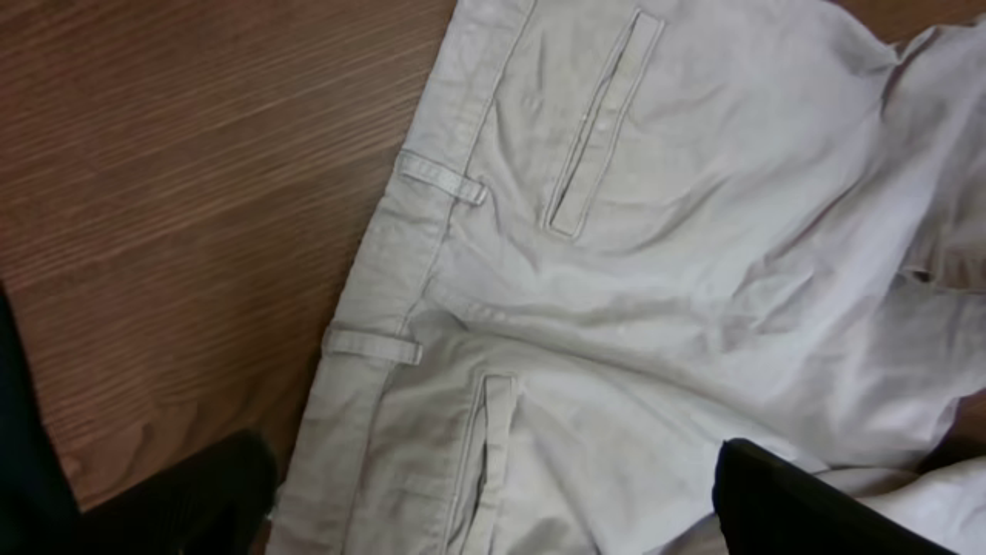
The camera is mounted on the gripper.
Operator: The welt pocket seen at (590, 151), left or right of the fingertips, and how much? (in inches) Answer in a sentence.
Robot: The horizontal offset in the image from the tool tip to the welt pocket seen at (590, 151) is 2 in to the right.
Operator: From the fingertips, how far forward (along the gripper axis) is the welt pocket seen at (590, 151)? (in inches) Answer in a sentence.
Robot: The forward distance from the fingertips along the gripper's axis to the welt pocket seen at (590, 151) is 9 in.
